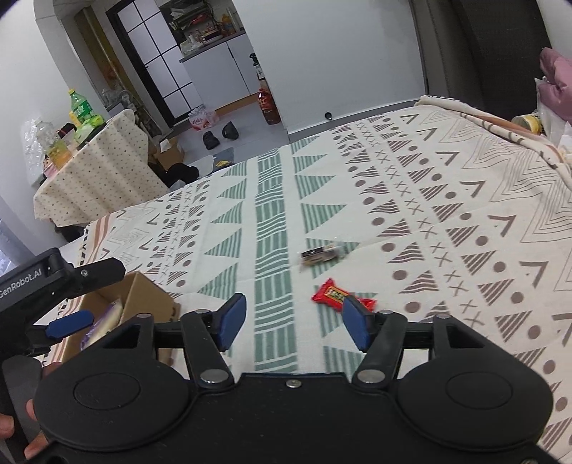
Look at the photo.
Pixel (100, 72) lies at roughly 212.2 centimeters from the camera.
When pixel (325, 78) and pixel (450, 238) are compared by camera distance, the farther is pixel (325, 78).
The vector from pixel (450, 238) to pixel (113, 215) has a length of 89.5 centimeters.
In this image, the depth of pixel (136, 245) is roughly 58.1 centimeters.
